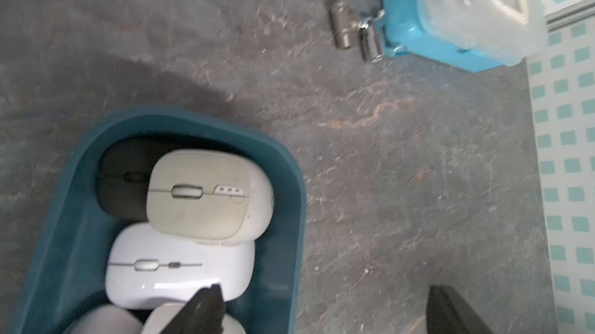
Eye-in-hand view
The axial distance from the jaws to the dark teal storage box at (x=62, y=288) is 0.086 metres.
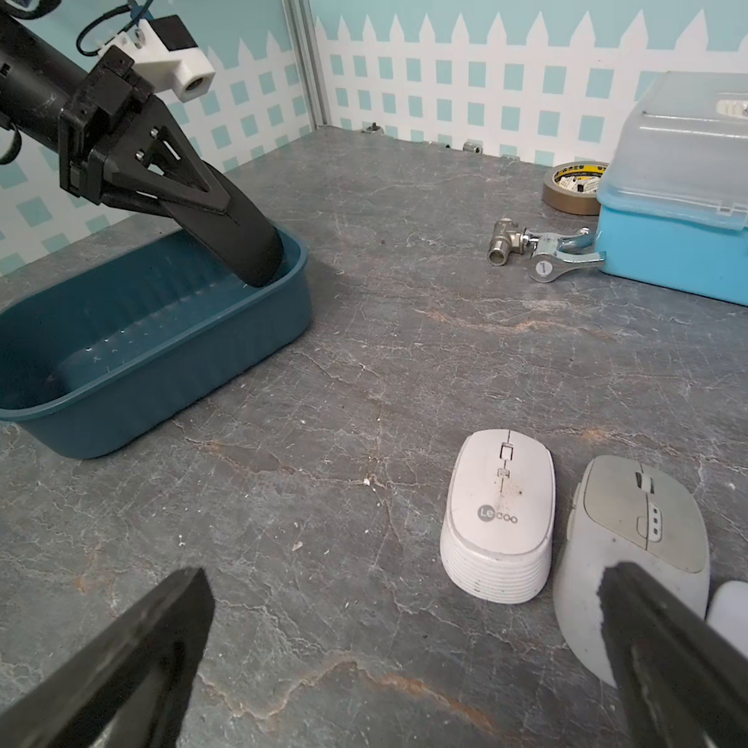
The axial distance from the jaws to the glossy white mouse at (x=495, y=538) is 0.091 metres.
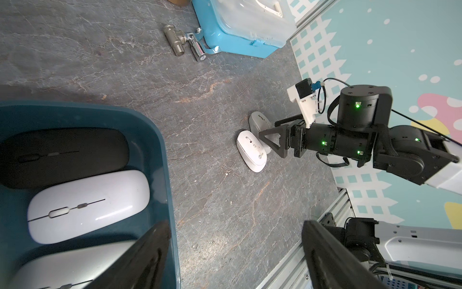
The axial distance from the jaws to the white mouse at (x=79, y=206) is 0.067 metres.
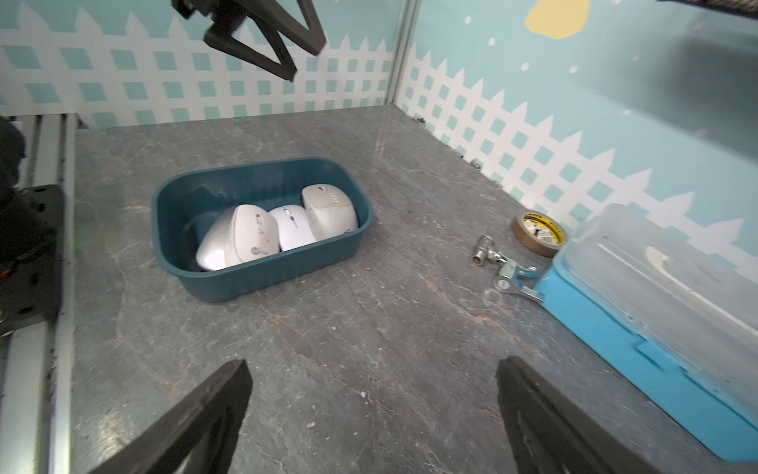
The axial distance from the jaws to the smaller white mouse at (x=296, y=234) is 0.260 metres.
